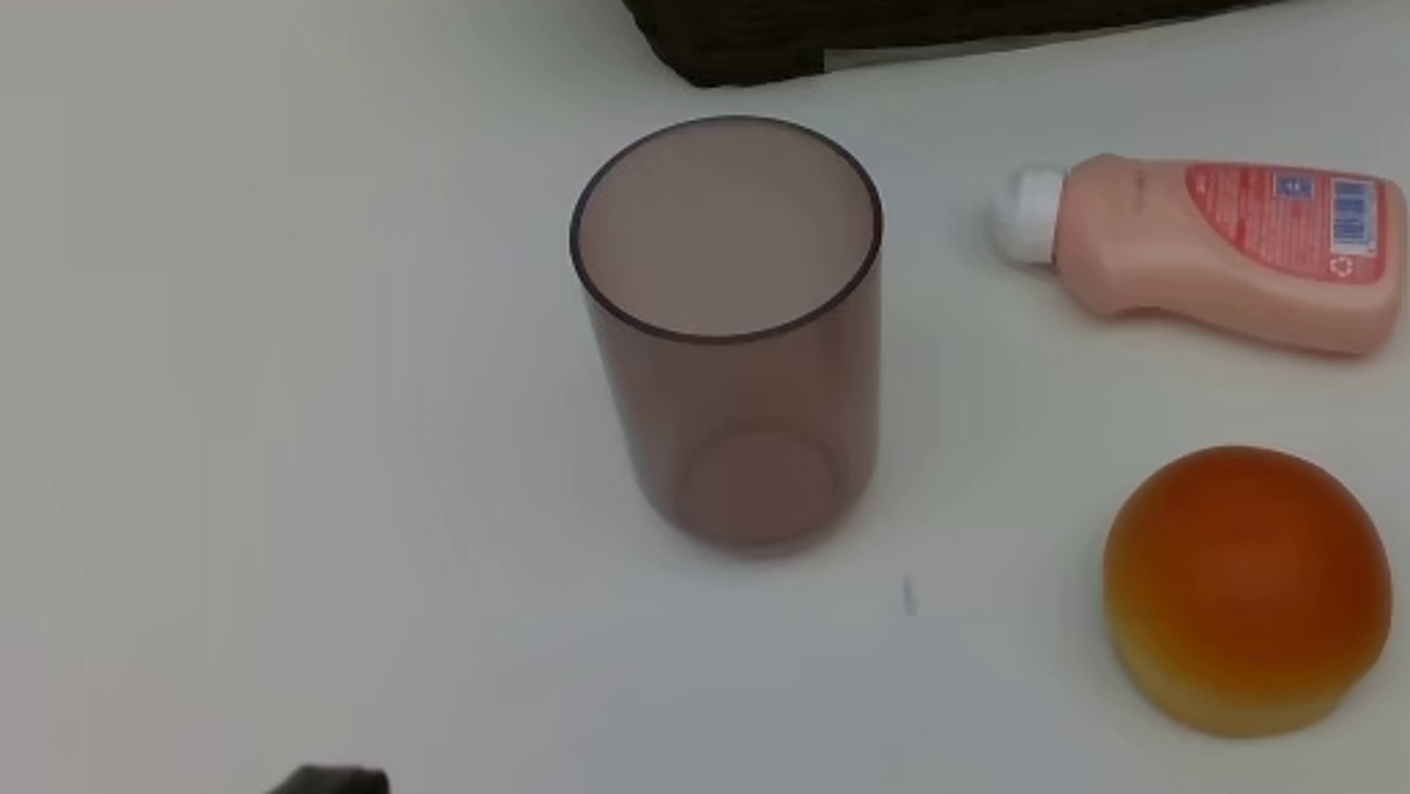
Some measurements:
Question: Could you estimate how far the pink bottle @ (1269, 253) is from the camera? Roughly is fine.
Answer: 18 inches.

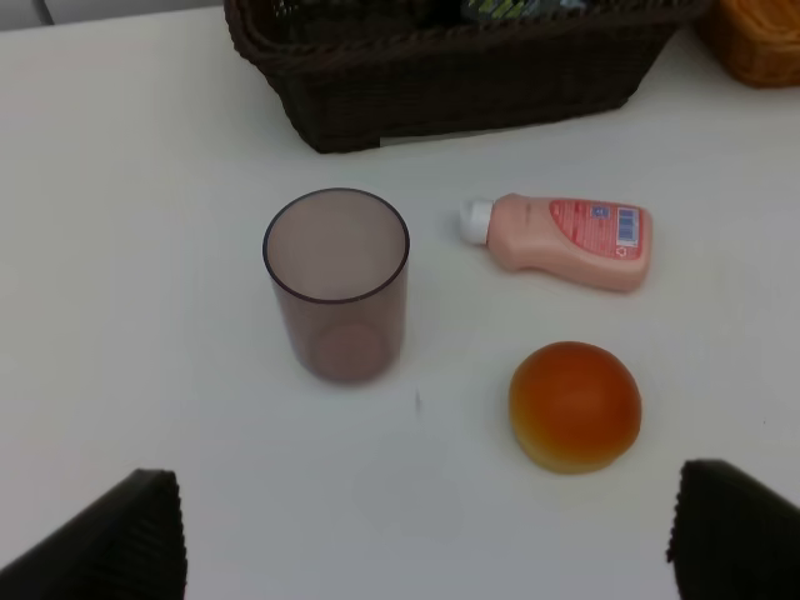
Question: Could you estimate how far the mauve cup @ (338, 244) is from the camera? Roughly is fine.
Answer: 15 inches.

